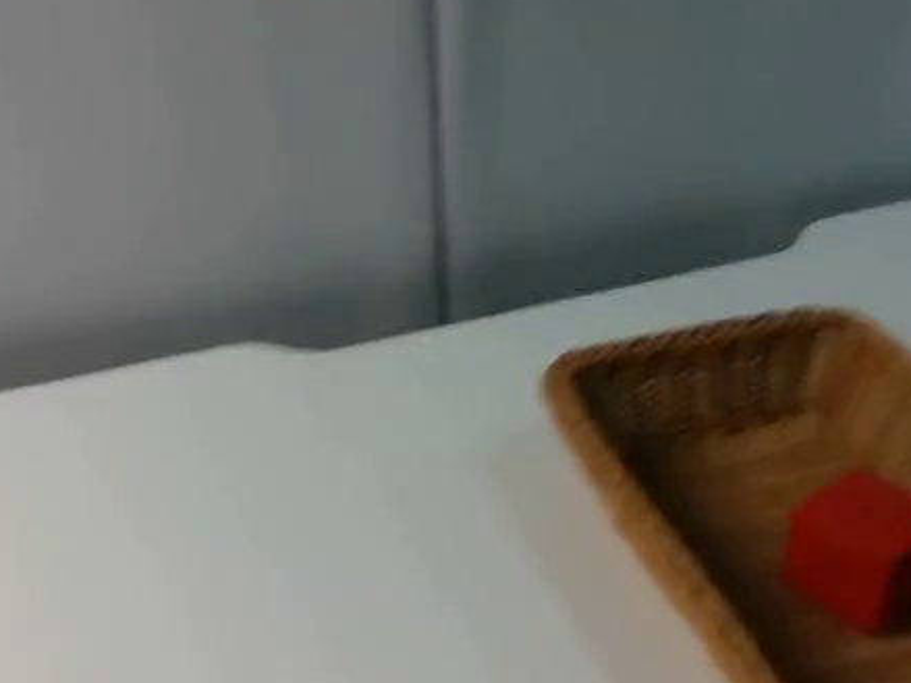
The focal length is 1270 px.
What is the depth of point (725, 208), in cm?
92.3
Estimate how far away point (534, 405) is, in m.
0.76
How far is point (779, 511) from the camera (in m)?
0.67
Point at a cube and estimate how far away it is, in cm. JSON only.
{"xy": [858, 551], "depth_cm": 57.9}
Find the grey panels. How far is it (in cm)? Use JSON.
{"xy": [88, 152], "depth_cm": 77.4}
